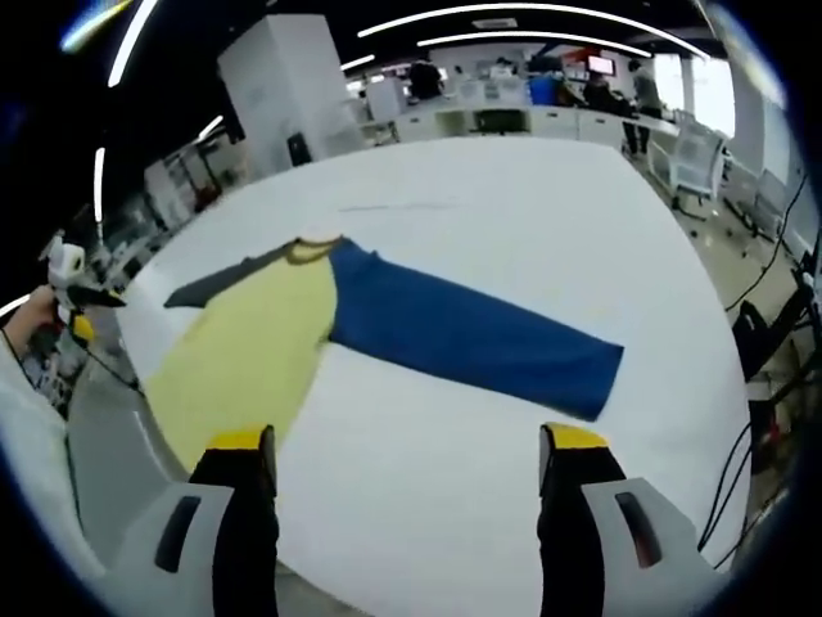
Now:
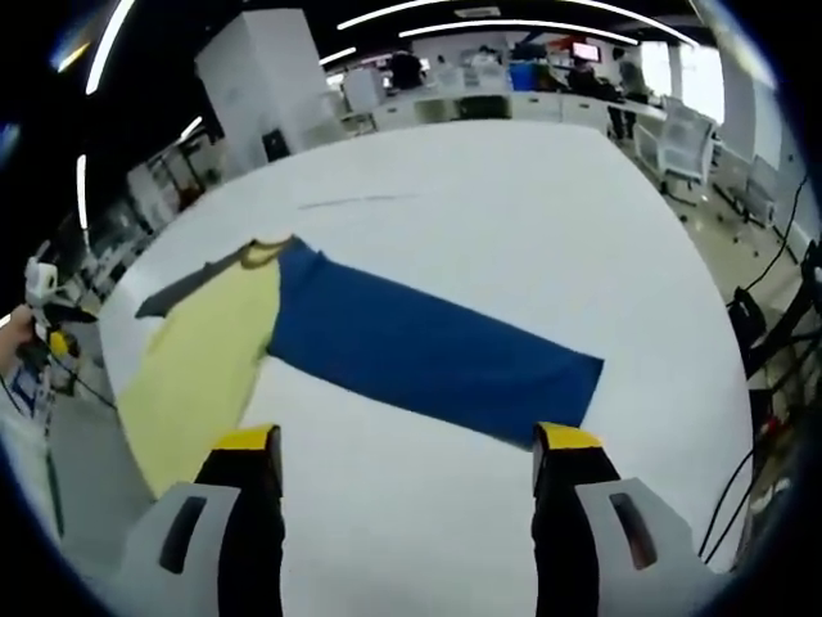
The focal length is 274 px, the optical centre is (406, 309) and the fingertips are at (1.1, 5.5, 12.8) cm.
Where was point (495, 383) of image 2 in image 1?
[536, 365]
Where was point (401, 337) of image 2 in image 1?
[457, 326]
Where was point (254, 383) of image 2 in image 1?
[317, 367]
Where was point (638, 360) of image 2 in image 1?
[651, 350]
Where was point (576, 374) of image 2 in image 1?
[599, 360]
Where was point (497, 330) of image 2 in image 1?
[535, 322]
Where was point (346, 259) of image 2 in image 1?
[396, 258]
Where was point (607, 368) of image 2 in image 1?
[626, 354]
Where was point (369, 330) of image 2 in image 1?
[429, 321]
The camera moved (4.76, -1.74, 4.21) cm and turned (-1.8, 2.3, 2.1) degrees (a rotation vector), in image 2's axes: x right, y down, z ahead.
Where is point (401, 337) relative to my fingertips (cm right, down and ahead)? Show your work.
In image 1: (457, 326)
Lens distortion: small
With the camera's turn undone = (457, 326) rotated by (1.8, -2.3, -2.1) degrees = (446, 316)
Shift in x = 446 - 401 = 45 px
Pixels from centre = 446 - 406 = 40 px
Depth = (focal length * move right - pixels from centre * move ahead) / shift = (274 * 4.76 - 40 * 4.21) / 45 = (1304.24 - 168.4) / 45 = 1135.84 / 45 = 25.2 cm
Right of the camera = (x - centre x) * depth / focal length = (401 - 406) * 25.2 / 274 = -0.5 cm
Down from the camera = (y - centre y) * depth / focal length = (337 - 309) * 25.2 / 274 = 2.6 cm
Offset = (right, down, depth) - fingertips = (-0.5, 2.6, 25.2) - (1.1, 5.5, 12.8) = (-1.6, -2.9, 12.4) cm
Between the fingers? no
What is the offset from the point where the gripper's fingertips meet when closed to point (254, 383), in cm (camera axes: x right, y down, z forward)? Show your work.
In image 1: (317, 367)
Lens distortion: too large to triangulate
Depth by eye ~ 24.4 cm
Right of the camera ~ -15.6 cm
Down from the camera ~ 7.7 cm
Offset = (right, down, depth) - fingertips = (-15.6, 7.7, 24.4) - (1.1, 5.5, 12.8) = (-16.7, 2.2, 11.6) cm
Between the fingers? no
